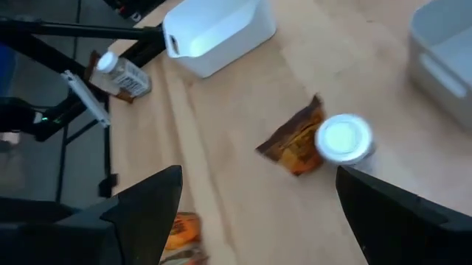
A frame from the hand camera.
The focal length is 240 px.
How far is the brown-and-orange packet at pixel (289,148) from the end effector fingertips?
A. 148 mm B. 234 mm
A.
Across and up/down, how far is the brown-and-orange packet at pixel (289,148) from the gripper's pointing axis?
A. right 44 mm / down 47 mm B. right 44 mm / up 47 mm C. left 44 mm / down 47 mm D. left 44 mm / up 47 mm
A.
